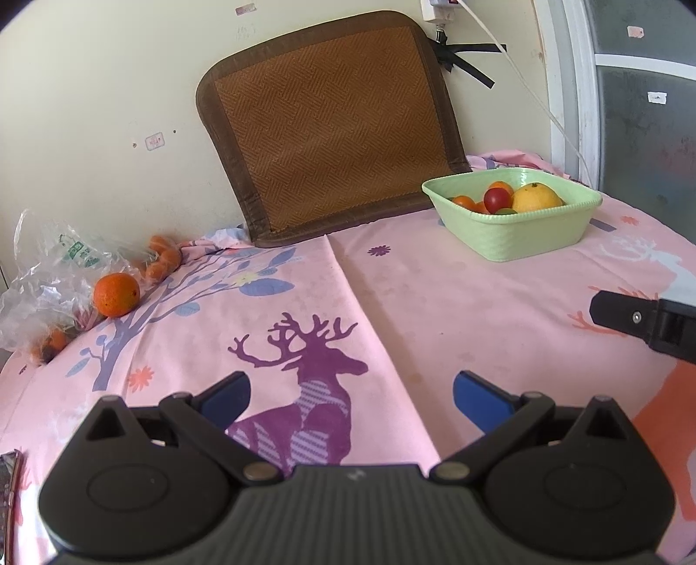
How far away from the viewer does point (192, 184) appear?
464mm

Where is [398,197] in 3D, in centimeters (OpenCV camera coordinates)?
(6.6, -15.9, 48.8)

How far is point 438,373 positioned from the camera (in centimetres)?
19.8

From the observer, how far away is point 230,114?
0.41 metres

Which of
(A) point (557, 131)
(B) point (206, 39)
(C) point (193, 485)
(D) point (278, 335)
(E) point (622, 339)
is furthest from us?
(A) point (557, 131)

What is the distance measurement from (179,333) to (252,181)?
0.947ft

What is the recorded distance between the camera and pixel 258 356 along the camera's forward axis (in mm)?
247

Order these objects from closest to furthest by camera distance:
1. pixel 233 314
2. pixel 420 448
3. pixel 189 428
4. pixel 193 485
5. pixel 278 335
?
pixel 193 485 → pixel 189 428 → pixel 420 448 → pixel 278 335 → pixel 233 314

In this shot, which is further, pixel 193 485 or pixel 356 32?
pixel 356 32

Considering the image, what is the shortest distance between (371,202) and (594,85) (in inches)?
19.12

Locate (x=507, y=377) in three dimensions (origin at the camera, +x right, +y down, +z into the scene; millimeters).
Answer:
(94, 49, 183)

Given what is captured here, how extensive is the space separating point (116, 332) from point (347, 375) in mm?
317

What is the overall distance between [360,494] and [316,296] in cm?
25.4

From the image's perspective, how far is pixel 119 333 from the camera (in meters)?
0.32

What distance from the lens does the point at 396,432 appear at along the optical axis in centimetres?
16.9

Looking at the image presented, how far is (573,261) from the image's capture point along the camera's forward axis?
0.860 ft

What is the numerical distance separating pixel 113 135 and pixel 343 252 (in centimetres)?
44.9

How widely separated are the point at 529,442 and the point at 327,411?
13.8cm

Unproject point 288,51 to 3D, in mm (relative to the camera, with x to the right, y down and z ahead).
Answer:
(-102, -372, 375)

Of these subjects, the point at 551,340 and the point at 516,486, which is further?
the point at 551,340

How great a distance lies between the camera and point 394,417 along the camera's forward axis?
0.18m

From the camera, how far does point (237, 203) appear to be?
1.645ft

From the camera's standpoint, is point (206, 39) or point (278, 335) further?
point (206, 39)
